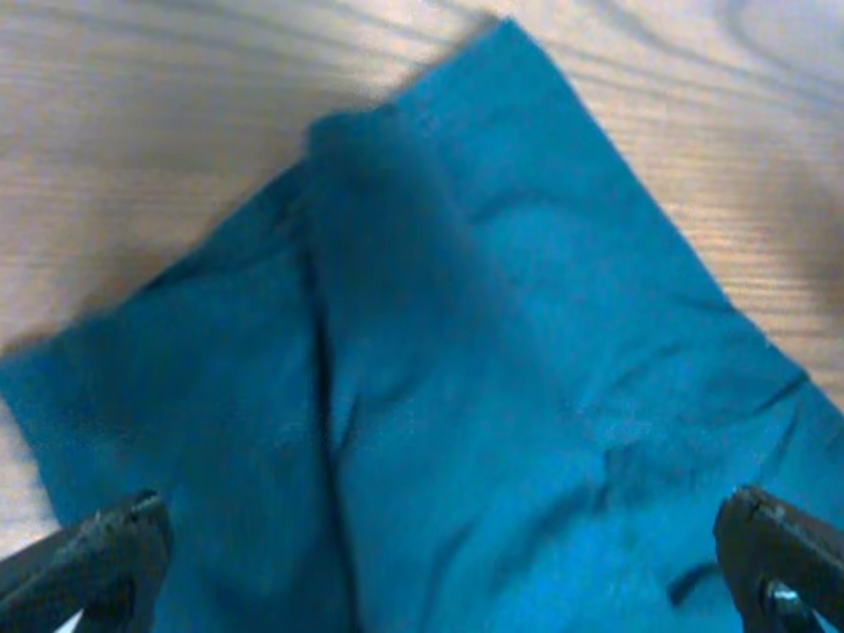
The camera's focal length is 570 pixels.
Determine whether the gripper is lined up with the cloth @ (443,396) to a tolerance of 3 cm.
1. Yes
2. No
2
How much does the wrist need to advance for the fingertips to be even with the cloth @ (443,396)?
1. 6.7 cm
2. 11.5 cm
2
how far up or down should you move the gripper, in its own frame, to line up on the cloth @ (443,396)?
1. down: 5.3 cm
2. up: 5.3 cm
1
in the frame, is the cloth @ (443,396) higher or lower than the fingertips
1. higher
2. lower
1
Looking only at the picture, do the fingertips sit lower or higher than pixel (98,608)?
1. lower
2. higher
2
